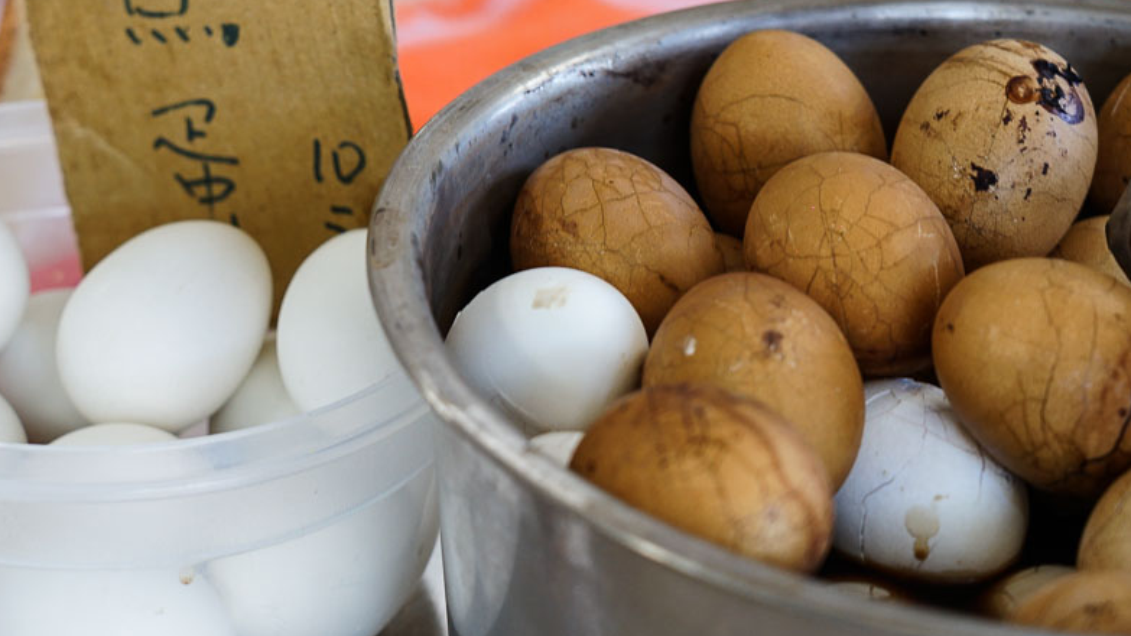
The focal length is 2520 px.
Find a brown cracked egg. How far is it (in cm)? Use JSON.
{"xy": [712, 473], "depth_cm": 56.0}
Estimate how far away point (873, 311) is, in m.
0.64
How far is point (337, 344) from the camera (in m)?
0.66
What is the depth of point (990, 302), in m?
0.61
